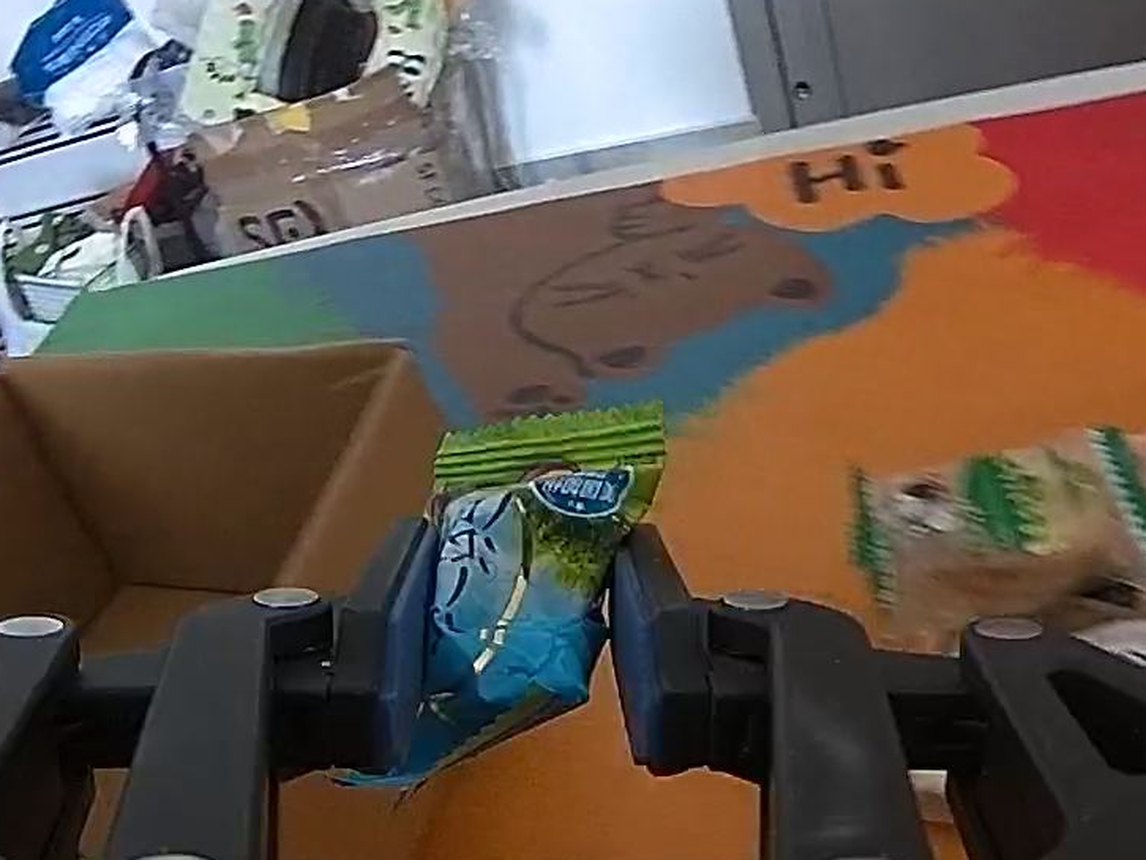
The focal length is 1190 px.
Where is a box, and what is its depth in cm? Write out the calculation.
Location: (359, 155)
Endpoints: (209, 187), (471, 125)
Size in pixels = √((471 - 209)² + (187 - 125)²) = 269 px
Physical size ≈ 43.8 cm
Distance = focal length · physical size / size in pixels = 1190 · 43.8 / 269 = 193.8 cm
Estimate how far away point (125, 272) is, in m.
1.83
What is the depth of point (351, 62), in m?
1.80
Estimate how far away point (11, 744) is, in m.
0.07
